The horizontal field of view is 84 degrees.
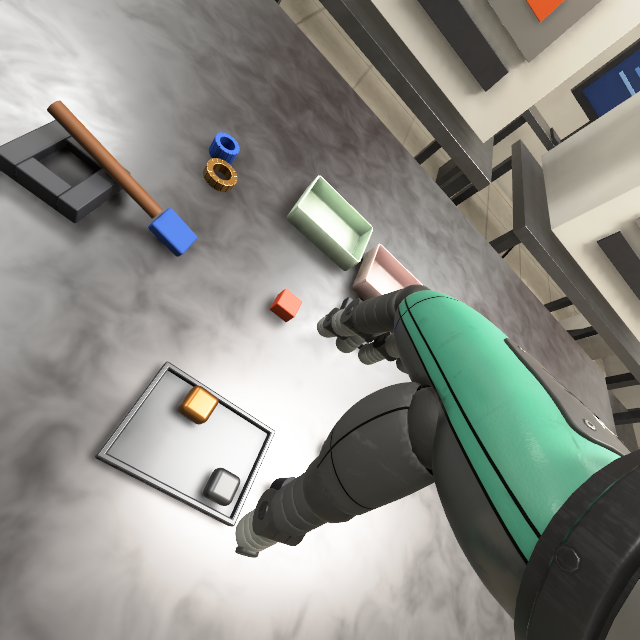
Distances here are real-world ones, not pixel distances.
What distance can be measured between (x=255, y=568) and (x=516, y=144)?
2.269 meters

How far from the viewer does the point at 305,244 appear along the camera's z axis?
21.75 inches

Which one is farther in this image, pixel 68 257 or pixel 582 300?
pixel 582 300

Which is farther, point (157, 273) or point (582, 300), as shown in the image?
point (582, 300)

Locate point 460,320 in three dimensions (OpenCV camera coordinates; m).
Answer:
(0.044, 0.000, 0.110)

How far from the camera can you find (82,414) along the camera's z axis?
1.004 feet

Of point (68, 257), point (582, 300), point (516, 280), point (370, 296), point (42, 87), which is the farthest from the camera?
point (582, 300)

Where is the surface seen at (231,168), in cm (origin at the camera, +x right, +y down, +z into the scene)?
(-12.3, -21.1, 49.5)

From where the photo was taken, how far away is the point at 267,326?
1.491ft

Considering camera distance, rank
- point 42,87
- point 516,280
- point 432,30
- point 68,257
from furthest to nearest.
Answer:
point 432,30, point 516,280, point 42,87, point 68,257

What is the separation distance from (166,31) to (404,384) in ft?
2.224

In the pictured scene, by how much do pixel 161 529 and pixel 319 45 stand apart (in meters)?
3.388

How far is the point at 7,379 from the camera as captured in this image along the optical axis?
0.285m

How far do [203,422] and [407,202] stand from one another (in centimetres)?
66.8

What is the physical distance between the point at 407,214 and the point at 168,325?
23.30 inches

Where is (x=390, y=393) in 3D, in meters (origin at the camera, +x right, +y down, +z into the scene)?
(0.020, 0.021, 0.101)

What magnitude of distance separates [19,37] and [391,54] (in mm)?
1127

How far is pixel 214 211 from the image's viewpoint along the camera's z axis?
0.469m

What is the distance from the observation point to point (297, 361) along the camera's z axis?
46.3cm

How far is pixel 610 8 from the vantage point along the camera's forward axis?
973 millimetres

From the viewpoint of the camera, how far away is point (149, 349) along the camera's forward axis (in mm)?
358

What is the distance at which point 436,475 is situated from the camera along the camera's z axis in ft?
0.276

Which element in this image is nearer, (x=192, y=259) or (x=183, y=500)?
(x=183, y=500)
